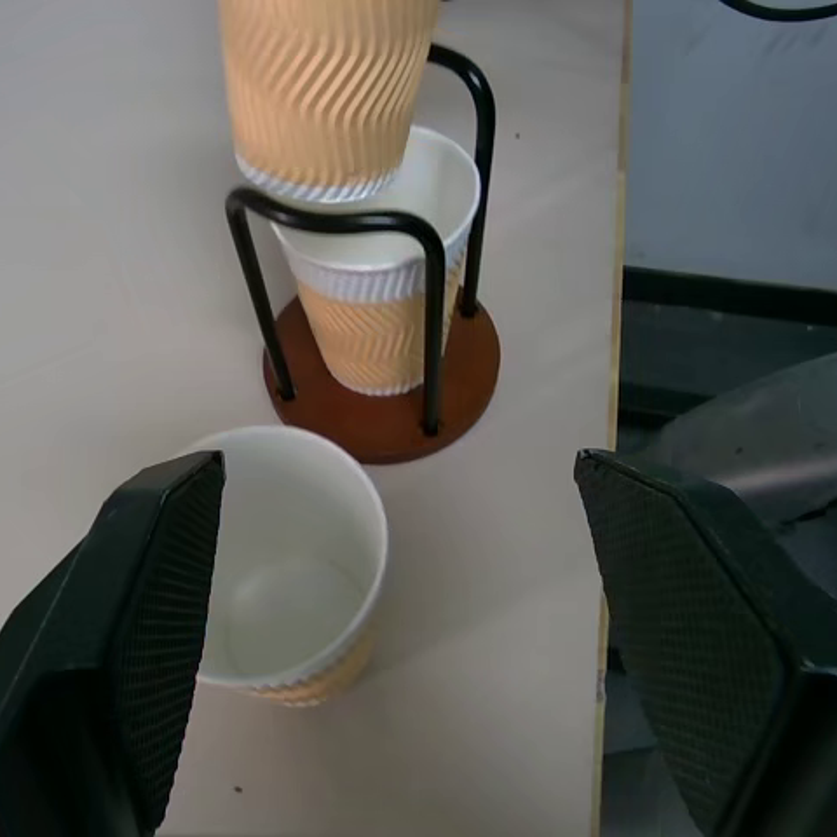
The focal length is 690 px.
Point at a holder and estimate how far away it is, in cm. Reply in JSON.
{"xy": [374, 428], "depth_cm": 29.1}
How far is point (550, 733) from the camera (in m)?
0.23
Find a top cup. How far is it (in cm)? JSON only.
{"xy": [323, 74], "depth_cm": 16.8}
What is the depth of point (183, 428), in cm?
31.0
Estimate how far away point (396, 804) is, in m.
0.23
